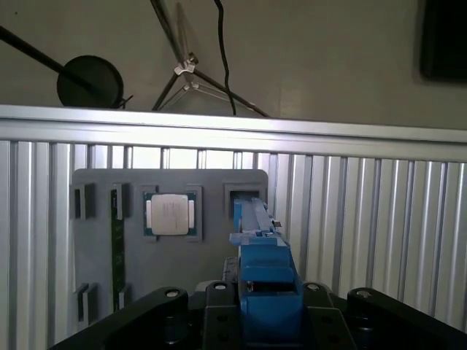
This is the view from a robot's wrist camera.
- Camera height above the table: 32 cm.
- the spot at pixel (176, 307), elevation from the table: 22 cm.
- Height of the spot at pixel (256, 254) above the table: 20 cm.
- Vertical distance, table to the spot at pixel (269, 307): 22 cm.
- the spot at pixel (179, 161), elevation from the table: 0 cm.
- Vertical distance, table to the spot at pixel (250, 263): 20 cm.
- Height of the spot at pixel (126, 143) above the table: 0 cm.
